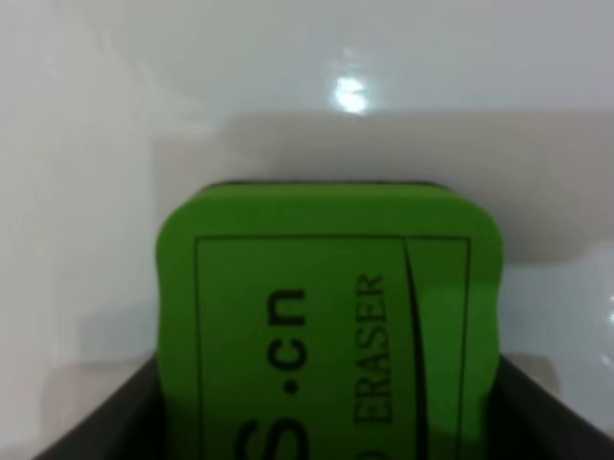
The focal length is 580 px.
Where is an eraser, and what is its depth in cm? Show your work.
Position in the image: (326, 316)
Endpoints: (159, 321), (496, 321)
Size in the image = 496 - 159 = 337 px
Actual size: about 5.5 cm
Distance from the camera = focal length * actual size / size in the image = 580 * 5.5 / 337 = 9.5 cm
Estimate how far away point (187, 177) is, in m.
0.112
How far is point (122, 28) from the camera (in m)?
0.106
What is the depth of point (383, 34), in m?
0.106
